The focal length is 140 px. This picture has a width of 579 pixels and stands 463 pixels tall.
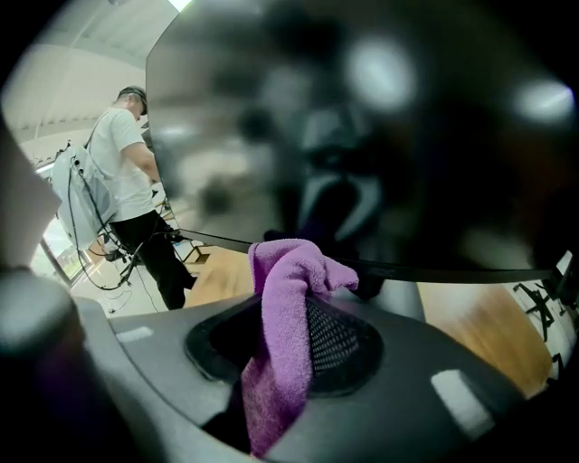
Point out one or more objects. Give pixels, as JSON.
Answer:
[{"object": "small purple terry cloth", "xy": [281, 297]}]

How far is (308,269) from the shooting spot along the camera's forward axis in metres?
0.096

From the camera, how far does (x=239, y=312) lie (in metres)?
0.068
